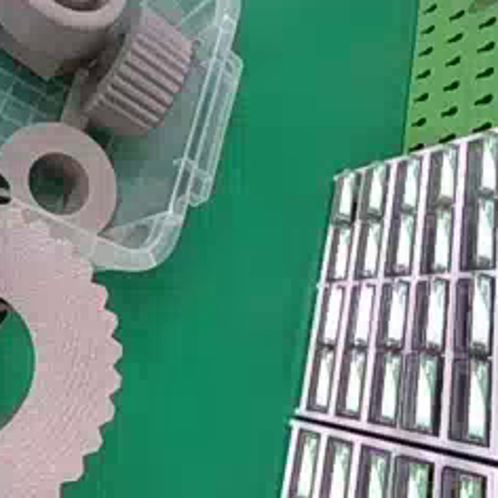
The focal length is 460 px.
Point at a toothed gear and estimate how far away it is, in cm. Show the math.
Location: (142, 70)
Edges: (105, 125), (174, 28)
Size in the image = sqrt((174 - 105)**2 + (125 - 28)**2) = 119 px
Real size ~ 9.8 cm
Depth = focal length * real size / size in the image = 460 * 9.8 / 119 = 37.9 cm
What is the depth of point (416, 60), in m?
0.814
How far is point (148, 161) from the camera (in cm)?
37.5
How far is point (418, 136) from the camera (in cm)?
74.8
